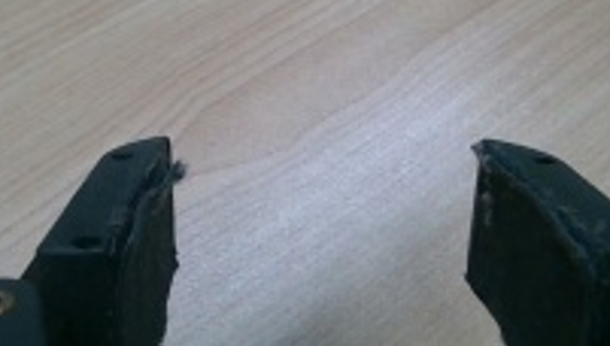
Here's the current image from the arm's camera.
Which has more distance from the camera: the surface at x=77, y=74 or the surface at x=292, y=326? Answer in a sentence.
Of the surface at x=292, y=326 and the surface at x=77, y=74, the one farther from the camera is the surface at x=77, y=74.
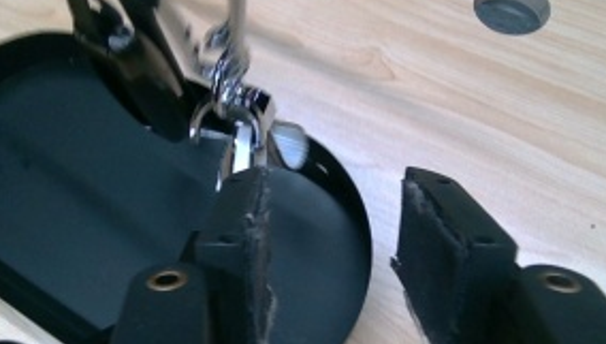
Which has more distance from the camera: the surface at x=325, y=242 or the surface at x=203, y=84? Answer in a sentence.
Of the surface at x=203, y=84 and the surface at x=325, y=242, the one farther from the camera is the surface at x=325, y=242.
